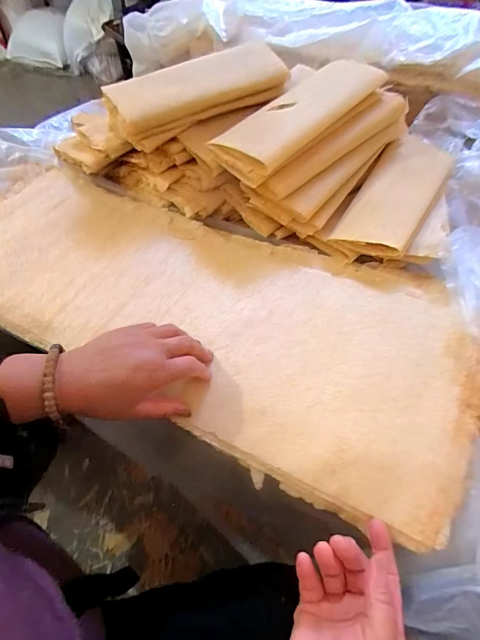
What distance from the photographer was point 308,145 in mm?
536

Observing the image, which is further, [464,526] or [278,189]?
[278,189]

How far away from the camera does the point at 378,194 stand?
557mm

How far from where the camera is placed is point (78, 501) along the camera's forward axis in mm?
766

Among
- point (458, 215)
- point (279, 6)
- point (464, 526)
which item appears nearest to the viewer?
point (464, 526)

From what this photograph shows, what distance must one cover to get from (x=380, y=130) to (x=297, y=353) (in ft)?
1.264

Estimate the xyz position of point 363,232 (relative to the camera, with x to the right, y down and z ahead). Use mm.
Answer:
(167, -116, 523)

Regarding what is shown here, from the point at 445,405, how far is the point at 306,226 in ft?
0.953

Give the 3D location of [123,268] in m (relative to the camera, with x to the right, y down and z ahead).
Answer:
(-0.166, -0.068, 0.518)

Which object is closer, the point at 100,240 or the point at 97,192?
the point at 100,240

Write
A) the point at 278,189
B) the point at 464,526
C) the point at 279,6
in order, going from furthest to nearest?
the point at 279,6 → the point at 278,189 → the point at 464,526

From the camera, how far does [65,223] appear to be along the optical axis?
0.570m

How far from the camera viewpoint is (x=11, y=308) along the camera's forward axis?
0.464 meters

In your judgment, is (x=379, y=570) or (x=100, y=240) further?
(x=100, y=240)

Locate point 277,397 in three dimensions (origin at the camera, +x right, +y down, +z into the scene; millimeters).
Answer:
(39, 87, 401)

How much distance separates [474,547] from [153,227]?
0.536m

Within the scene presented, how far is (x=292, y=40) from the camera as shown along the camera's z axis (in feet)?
2.754

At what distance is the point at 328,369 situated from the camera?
418mm

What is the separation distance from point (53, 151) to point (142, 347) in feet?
1.684

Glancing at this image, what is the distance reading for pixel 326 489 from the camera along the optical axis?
343 millimetres

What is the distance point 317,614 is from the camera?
29.9 cm

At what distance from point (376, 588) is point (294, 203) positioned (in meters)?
0.445

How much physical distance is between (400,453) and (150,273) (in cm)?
37.4
